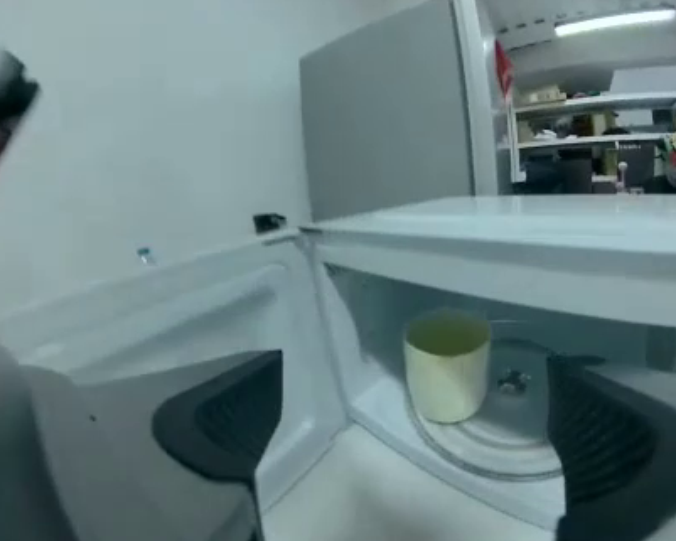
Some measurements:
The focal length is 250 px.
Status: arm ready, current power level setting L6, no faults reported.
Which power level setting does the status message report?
The power level setting is L6.
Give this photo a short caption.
Gripper reaching toward a cup in a microwave
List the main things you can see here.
Microwave, cup, glass turntable, gripper fingers, shelves, ceiling light
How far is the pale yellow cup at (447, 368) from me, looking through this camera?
0.2 m
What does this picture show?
A gripper with dark ribbed fingertips is in front of an open white microwave that has a pale yellow cup on its glass turntable.
